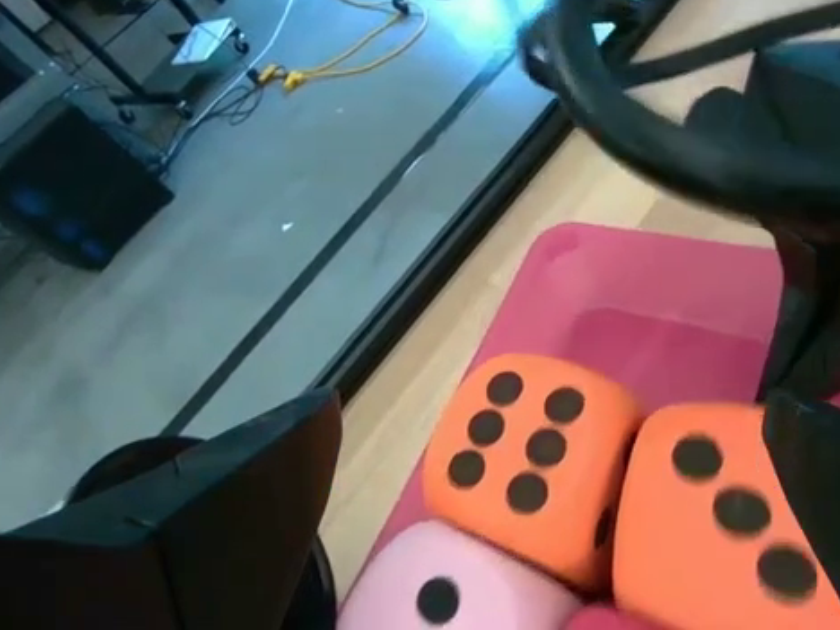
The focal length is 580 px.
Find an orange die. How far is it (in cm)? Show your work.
Pixel: (525, 462)
Edges: (501, 547), (589, 370)
Span in the image = √((589 - 501)² + (547 - 370)²) = 198 px
True span ≈ 8.5 cm
Distance = focal length × true span / span in the image = 580 × 8.5 / 198 = 24.9 cm
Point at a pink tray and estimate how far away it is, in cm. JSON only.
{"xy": [648, 306], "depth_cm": 36.3}
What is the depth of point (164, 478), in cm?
7.0
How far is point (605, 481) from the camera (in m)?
0.237
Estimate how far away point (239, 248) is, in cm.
201.7
